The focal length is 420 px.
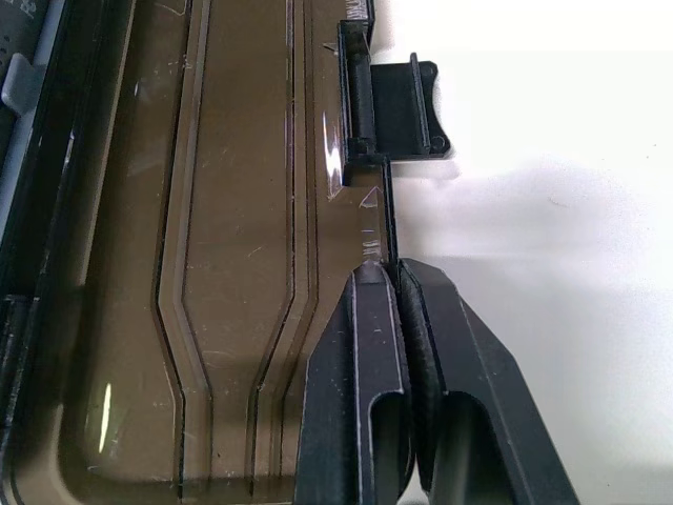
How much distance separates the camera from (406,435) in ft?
0.20

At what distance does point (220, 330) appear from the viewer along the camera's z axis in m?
0.10

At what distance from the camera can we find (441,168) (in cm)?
12.6

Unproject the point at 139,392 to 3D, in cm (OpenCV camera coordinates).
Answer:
(-4.5, 3.3, 9.7)

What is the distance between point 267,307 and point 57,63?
0.305 feet

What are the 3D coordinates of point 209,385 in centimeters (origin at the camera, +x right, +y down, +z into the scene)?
(-2.9, 3.1, 9.7)

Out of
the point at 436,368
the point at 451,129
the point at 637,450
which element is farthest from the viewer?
the point at 451,129

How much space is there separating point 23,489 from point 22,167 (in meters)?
0.07

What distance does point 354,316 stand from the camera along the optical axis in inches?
2.85

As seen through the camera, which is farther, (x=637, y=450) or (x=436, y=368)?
(x=637, y=450)

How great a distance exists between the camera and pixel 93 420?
3.75 inches

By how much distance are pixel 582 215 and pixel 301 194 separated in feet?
0.27

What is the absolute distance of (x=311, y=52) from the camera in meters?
0.13

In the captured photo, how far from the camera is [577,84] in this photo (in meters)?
0.14

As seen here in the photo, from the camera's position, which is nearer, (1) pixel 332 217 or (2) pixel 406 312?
(2) pixel 406 312

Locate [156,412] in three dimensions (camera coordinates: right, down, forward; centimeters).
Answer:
(-4.0, 3.7, 9.5)

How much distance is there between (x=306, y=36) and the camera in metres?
0.14

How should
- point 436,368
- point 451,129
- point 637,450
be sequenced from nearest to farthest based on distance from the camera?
1. point 436,368
2. point 637,450
3. point 451,129

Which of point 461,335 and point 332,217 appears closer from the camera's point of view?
point 461,335

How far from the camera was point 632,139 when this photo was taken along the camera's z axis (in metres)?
0.13

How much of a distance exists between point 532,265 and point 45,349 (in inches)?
4.98

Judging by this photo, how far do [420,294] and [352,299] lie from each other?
0.01 m

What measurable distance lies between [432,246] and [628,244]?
2.23 inches
